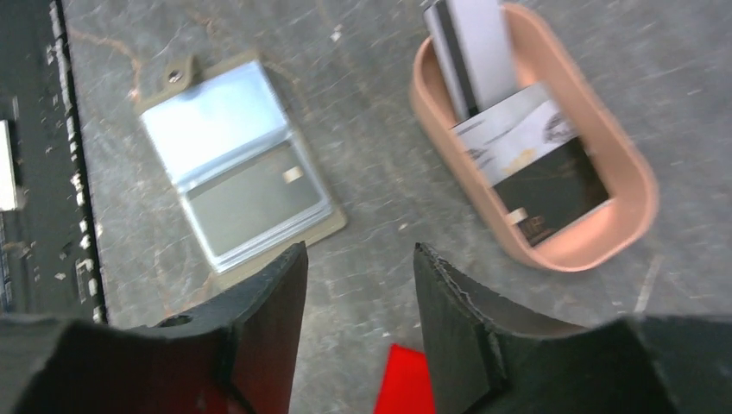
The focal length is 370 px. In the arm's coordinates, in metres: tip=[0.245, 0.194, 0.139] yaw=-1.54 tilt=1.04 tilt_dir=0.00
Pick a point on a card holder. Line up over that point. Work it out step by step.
Card holder: at (614, 226)
Spot straight below the gripper: (354, 258)
Error right in the picture: about 0.183 m
Error up in the picture: about 0.020 m
Picture right, in the arm's axes = (cos(yaw), sin(yaw)) = (cos(-1.54), sin(-1.54)) = (0.031, -1.000)
Picture up, in the arm's axes = (-sin(yaw), cos(yaw)) = (1.000, 0.031)
Move = error right * picture right + error up * picture up = 0.183 * (0.031, -1.000) + 0.020 * (1.000, 0.031) = (0.026, -0.182) m
New position = tip + move = (0.245, 0.194) + (0.026, -0.182) = (0.271, 0.012) m
Distance to move = sqrt(0.026^2 + (-0.182)^2) = 0.184 m
Lined up already (within 0.02 m)? 0.184 >= 0.02, so no
